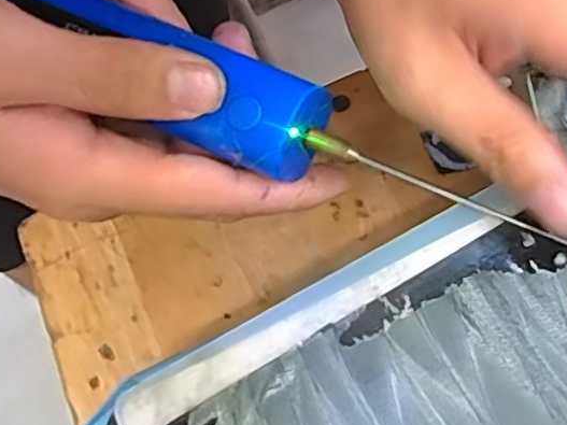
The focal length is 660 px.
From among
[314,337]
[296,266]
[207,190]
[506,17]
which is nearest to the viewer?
[506,17]

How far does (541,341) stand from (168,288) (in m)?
0.23

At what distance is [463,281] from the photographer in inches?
8.13

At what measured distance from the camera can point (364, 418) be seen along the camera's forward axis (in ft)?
0.64

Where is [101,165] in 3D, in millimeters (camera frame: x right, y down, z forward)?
(-52, -15, 222)

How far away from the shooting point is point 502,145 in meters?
0.18

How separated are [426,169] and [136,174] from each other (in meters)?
0.20

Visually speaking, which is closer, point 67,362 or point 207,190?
point 207,190

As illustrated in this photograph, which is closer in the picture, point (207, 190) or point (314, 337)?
point (314, 337)

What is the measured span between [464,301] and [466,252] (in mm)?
17

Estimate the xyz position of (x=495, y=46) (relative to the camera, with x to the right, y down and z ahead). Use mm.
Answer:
(59, -47, 176)

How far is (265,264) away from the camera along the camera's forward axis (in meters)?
0.37

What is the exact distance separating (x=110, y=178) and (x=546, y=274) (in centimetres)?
13.9

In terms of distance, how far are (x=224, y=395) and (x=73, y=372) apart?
18.3 centimetres

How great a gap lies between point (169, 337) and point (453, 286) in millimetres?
197

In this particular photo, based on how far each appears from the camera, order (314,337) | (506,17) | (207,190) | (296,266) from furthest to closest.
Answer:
(296,266)
(207,190)
(314,337)
(506,17)

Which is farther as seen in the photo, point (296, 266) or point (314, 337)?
point (296, 266)

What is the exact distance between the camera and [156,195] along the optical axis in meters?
0.23

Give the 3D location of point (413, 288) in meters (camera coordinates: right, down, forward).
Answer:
(0.042, 0.024, 0.209)

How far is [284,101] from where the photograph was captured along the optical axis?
0.725 ft

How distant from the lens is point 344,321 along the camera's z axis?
0.689 ft

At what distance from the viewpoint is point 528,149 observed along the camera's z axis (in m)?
0.18

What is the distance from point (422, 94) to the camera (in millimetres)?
188
